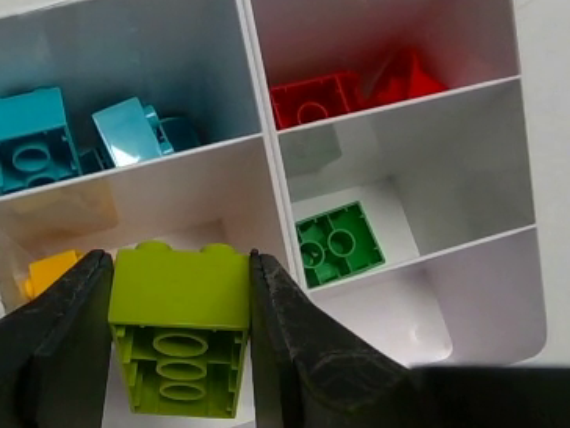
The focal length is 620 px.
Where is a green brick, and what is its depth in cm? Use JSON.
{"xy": [339, 248], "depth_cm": 28.8}
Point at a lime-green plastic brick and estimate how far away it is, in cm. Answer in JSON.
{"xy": [179, 317], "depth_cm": 13.8}
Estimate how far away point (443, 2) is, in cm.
23.4
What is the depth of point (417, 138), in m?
0.248
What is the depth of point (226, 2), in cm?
19.2
